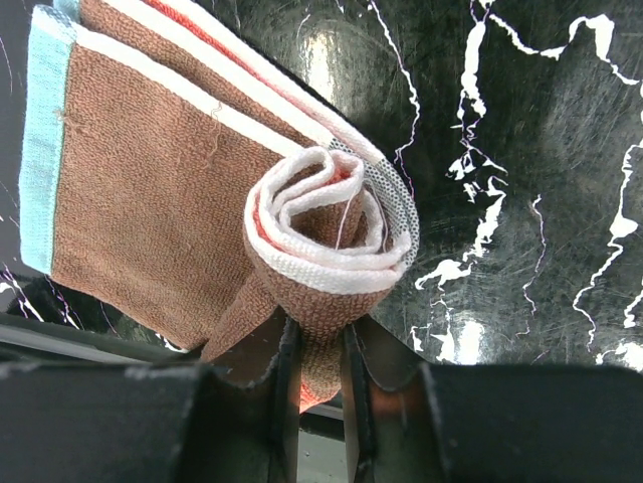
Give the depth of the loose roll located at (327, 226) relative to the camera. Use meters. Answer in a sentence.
Along the camera's viewing axis, the loose roll located at (327, 226) is 0.121 m out.
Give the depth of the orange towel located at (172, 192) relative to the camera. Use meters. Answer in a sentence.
Along the camera's viewing axis, the orange towel located at (172, 192) is 0.164 m out.
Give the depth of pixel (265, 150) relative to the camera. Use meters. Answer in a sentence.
Along the camera's viewing axis, pixel (265, 150) is 0.143 m out.
